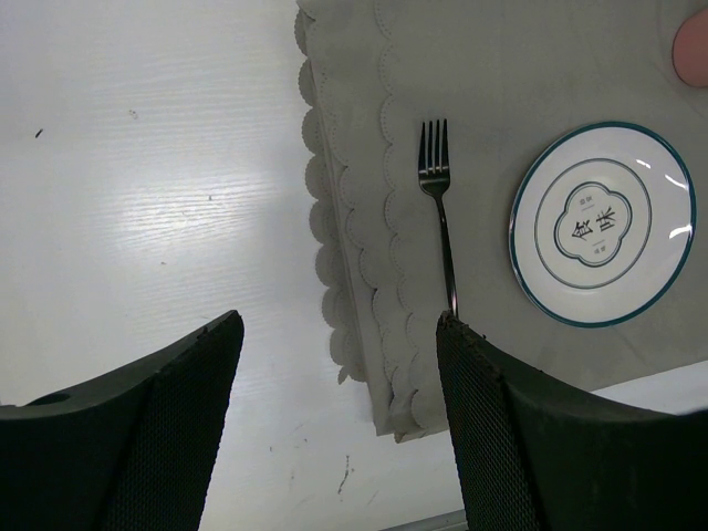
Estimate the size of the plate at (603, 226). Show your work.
Real span ~ 18.0 cm
Edges: (602, 123), (602, 325)
Span in the image = 325 - 123 = 202 px
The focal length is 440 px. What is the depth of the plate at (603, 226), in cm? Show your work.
Depth = focal length * real span / span in the image = 440 * 18.0 / 202 = 39.2 cm
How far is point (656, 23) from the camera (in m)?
0.36
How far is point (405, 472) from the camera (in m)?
0.42
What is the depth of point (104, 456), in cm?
7.0
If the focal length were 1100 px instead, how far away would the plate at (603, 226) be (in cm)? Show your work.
Depth = focal length * real span / span in the image = 1100 * 18.0 / 202 = 98.0 cm
